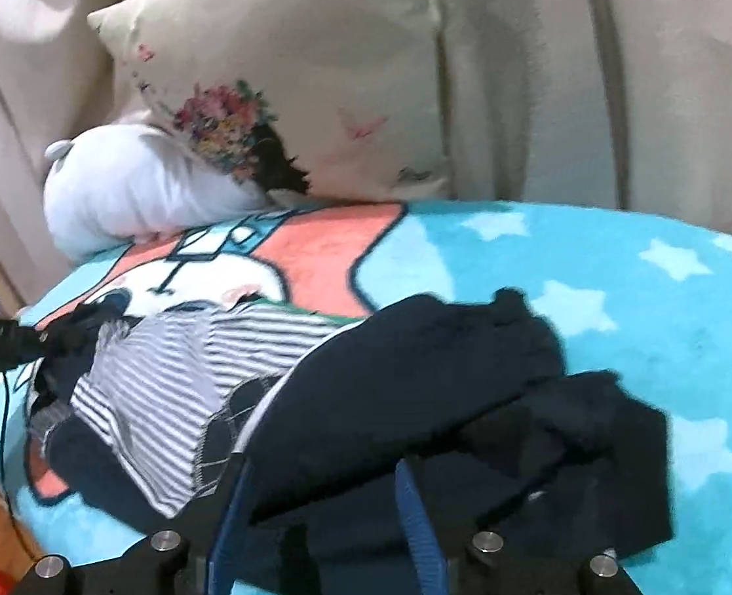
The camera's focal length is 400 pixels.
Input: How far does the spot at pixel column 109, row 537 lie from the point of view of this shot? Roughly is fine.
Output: 155 mm
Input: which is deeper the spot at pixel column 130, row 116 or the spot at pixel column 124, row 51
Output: the spot at pixel column 130, row 116
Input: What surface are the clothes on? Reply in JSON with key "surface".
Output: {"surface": "blue blanket with white stars and a cartoon design"}
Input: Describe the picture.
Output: A gripper reaches toward a pile of dark and striped clothes on a colorful cartoon-patterned blanket, with pillows and pale curtains behind.
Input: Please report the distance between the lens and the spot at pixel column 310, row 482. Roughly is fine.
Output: 137 mm
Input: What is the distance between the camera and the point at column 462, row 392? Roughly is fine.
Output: 152 mm
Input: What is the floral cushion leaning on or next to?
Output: A rounded white pillow
